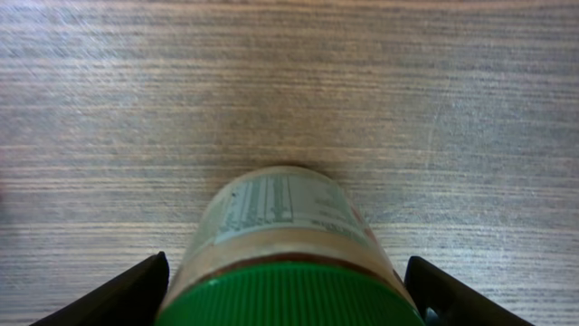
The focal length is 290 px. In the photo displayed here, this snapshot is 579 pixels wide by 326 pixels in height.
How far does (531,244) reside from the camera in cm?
13.3

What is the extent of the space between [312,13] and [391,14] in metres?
0.027

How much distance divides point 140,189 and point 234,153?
0.041 meters

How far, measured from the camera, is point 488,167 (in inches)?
4.74

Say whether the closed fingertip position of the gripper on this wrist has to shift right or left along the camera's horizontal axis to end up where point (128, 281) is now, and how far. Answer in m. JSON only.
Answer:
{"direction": "left", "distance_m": 0.039}

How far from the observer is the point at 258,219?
0.085 m

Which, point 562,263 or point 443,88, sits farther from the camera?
point 562,263

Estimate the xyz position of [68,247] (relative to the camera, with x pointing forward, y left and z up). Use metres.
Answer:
(0.125, 0.094, -0.037)

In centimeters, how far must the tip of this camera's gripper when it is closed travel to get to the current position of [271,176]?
3.4

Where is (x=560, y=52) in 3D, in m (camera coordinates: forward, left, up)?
(0.107, -0.100, 0.040)

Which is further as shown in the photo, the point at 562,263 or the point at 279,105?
the point at 562,263

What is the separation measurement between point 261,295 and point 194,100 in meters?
0.074

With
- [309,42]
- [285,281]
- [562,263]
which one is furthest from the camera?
[562,263]

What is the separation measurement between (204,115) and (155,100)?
0.018 meters

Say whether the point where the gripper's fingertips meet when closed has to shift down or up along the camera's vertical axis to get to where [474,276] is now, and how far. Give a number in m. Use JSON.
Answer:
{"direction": "down", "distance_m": 0.019}

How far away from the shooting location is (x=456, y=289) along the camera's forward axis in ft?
0.229

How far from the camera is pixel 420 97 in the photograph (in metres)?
0.110

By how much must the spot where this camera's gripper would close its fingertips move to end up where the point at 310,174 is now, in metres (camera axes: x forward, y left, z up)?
(0.020, -0.010, 0.030)

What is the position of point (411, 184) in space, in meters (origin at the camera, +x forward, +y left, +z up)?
(0.121, -0.052, -0.009)

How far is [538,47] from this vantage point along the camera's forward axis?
10.6 centimetres

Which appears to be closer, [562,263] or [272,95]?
[272,95]

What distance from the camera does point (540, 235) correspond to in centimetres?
13.2

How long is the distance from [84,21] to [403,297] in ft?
0.420

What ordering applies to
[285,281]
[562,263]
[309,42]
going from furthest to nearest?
[562,263]
[309,42]
[285,281]

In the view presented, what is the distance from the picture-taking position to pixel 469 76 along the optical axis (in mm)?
108

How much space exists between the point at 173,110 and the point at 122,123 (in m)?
0.020

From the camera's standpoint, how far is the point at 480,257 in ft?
0.442
